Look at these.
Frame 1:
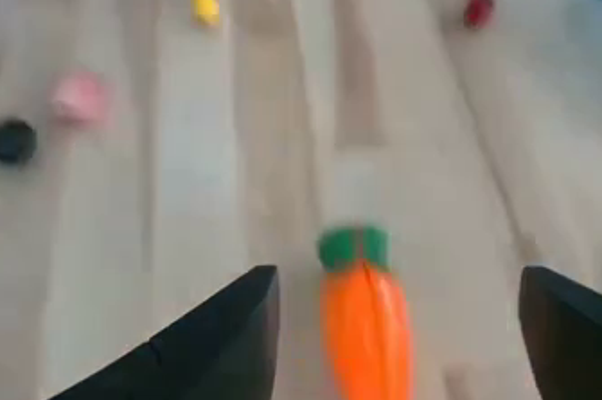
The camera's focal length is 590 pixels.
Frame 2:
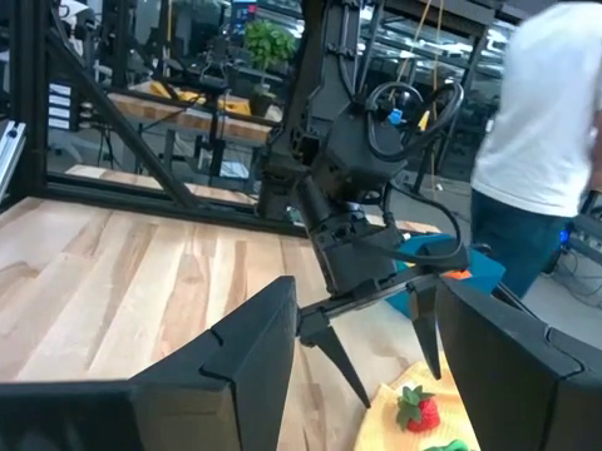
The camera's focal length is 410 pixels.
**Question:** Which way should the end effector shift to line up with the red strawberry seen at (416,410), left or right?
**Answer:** right

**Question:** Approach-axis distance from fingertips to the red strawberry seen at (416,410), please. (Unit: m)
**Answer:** 0.170 meters

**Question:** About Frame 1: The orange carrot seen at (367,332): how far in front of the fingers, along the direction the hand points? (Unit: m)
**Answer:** 0.110 meters

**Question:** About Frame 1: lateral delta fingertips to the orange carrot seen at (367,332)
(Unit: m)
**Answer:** left: 0.007 meters

